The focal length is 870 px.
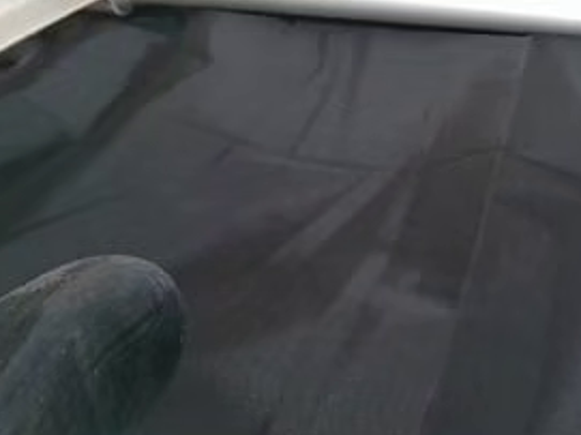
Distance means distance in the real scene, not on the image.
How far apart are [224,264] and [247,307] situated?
29 mm

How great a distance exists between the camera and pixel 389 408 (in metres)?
0.199

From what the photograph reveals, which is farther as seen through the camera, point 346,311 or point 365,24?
point 365,24

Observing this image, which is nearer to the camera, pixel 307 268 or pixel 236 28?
pixel 307 268

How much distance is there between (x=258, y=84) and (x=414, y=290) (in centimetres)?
22.1

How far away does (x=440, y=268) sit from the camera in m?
0.258

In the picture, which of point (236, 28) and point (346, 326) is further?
point (236, 28)

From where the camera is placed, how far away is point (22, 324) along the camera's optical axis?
0.257 feet

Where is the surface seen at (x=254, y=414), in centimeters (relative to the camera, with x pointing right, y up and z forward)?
(-0.8, -4.5, 20.0)

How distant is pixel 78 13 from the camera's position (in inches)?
22.47

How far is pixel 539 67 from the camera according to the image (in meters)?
0.455

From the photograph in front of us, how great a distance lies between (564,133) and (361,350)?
18.6 centimetres

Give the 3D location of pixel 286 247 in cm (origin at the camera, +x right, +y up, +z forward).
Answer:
(-0.1, -0.9, 27.7)

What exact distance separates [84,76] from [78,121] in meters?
0.065

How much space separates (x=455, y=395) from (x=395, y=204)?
0.111 meters

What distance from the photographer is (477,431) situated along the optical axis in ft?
0.623

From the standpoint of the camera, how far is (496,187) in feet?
1.028

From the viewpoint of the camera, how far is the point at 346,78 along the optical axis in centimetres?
44.9

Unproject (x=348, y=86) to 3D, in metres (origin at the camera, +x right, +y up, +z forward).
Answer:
(0.030, 0.066, 0.438)

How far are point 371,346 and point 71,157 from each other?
0.184 meters

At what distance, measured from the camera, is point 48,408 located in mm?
72
